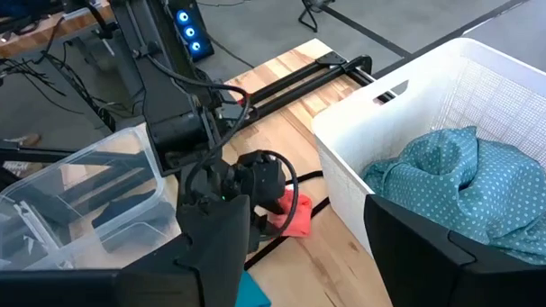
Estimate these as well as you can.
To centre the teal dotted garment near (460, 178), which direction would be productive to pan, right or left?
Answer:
Right
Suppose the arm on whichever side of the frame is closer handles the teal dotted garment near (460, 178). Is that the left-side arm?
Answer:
No
